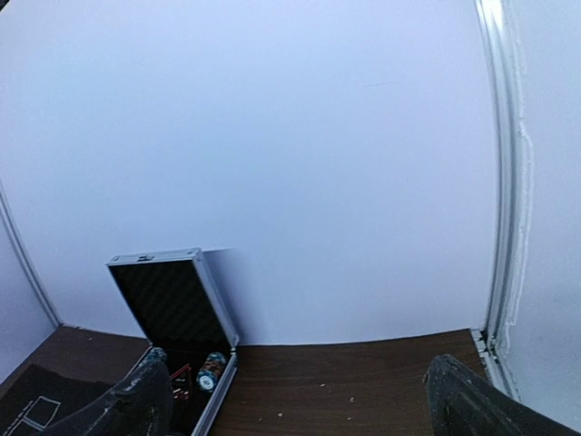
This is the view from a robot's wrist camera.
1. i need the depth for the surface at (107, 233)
0.567 metres
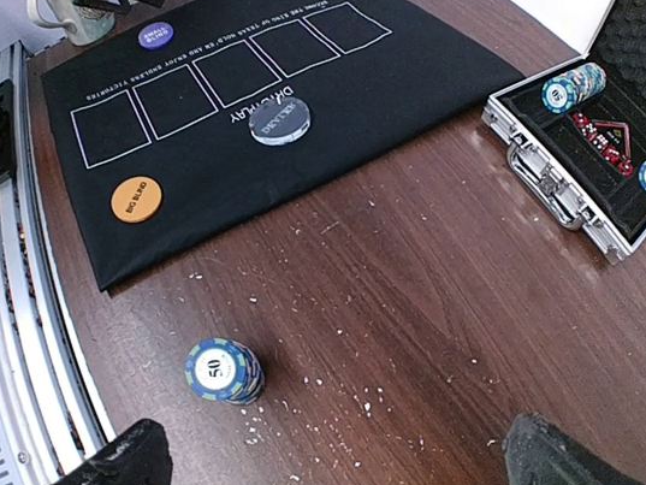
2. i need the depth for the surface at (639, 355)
0.290 metres
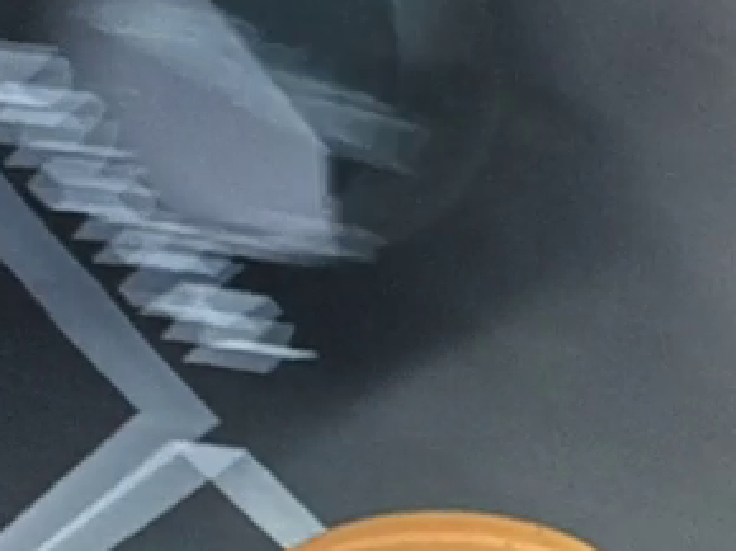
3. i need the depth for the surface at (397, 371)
0.150 metres
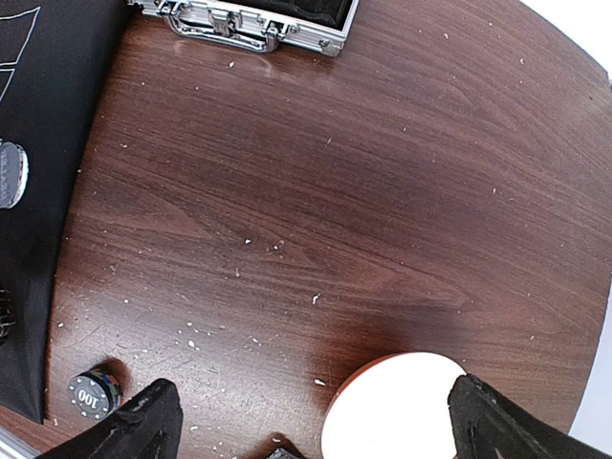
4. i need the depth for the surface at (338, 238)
0.249 metres
